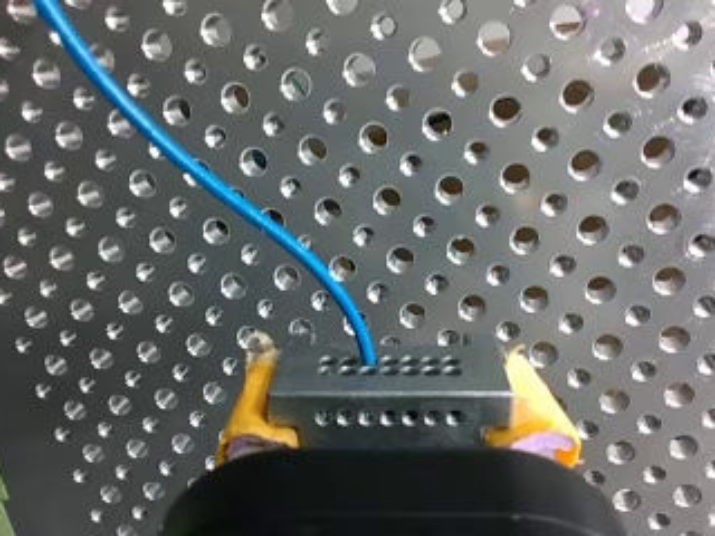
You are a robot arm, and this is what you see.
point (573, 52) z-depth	0.19 m
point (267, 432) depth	0.11 m
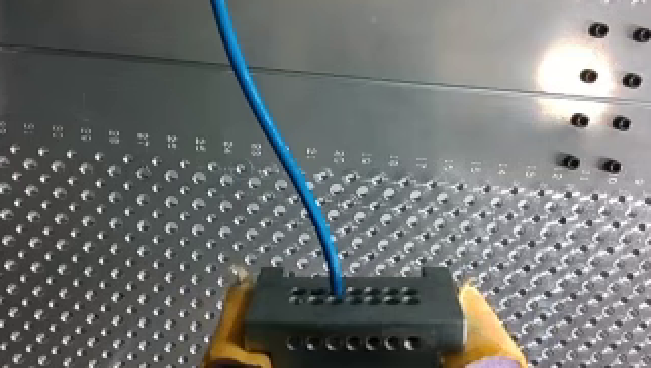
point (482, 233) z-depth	0.45 m
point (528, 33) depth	0.42 m
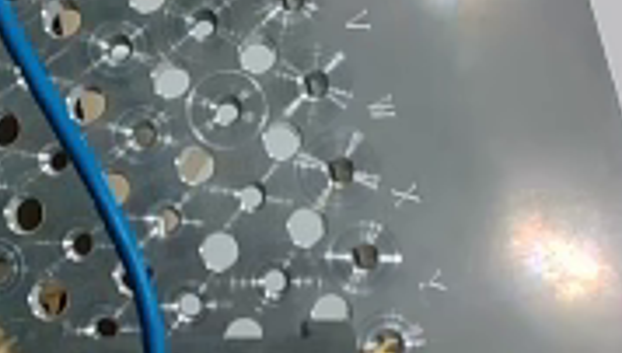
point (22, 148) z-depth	0.23 m
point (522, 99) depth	0.24 m
